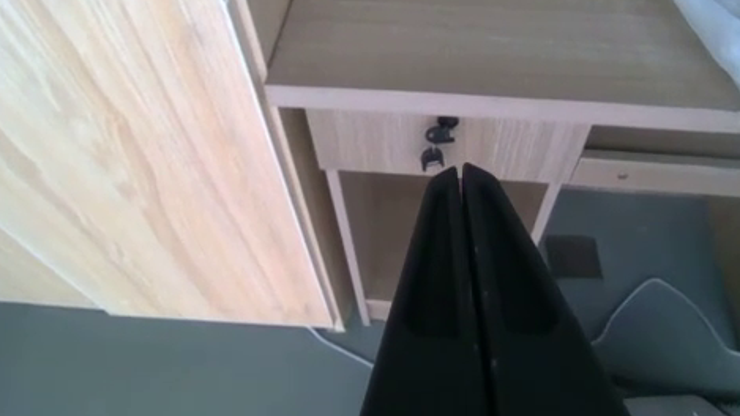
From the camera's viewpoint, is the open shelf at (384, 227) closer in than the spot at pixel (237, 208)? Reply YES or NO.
NO
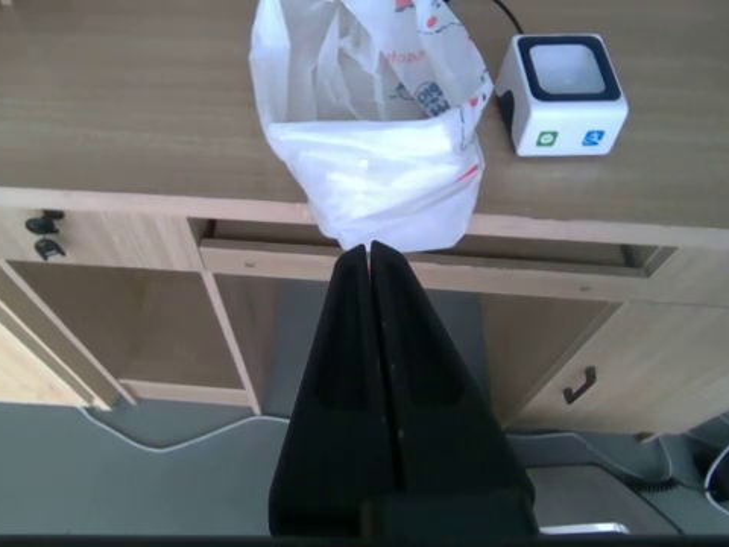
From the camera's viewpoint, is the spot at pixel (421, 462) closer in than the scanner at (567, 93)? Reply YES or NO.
YES
